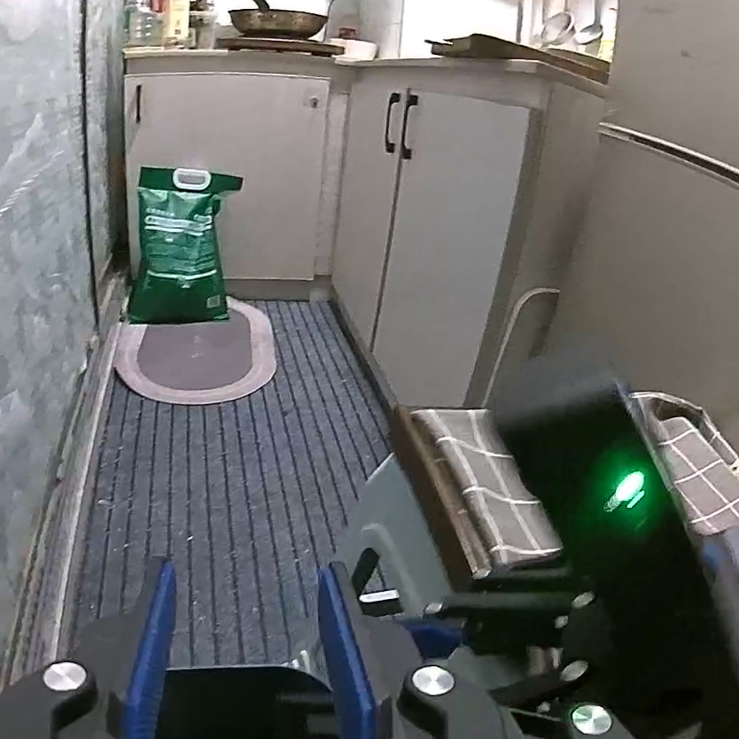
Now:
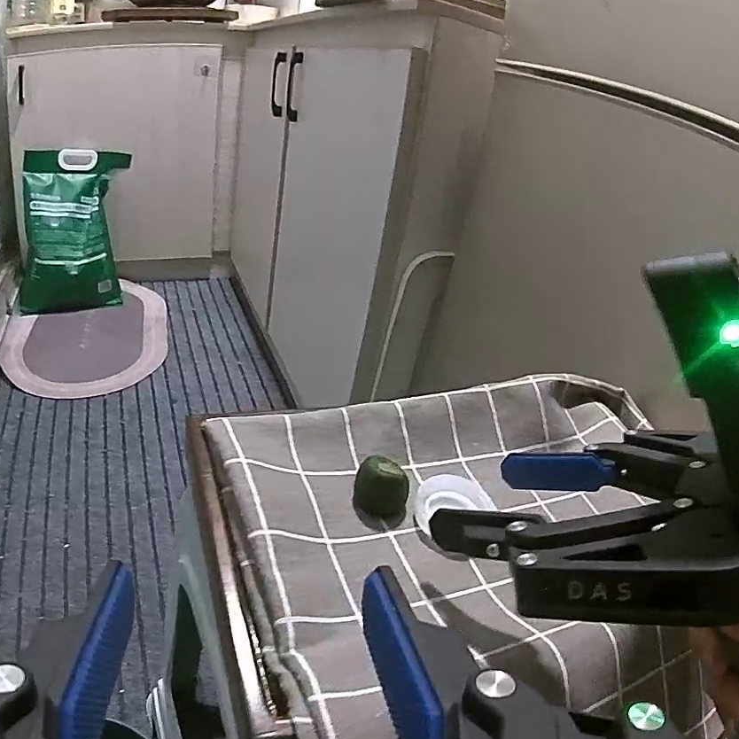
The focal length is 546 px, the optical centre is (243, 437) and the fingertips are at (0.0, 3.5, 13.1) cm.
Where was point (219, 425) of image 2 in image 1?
[426, 413]
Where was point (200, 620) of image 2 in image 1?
[394, 572]
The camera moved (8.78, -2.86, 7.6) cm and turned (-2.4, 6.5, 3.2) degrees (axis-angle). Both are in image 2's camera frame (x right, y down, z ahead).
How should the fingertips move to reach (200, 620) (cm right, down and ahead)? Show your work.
Same point in image 1: (394, 572)
Lens distortion: too large to triangulate
Depth by eye: about 28.2 cm
Right of the camera: about -2.3 cm
Down from the camera: about 9.9 cm
From the fingertips = (right, down, depth) - fingertips = (-2.3, 9.9, 28.2) - (0.0, 3.5, 13.1) = (-2.3, 6.4, 15.1) cm
If I closed now, would that point be between the fingertips? no
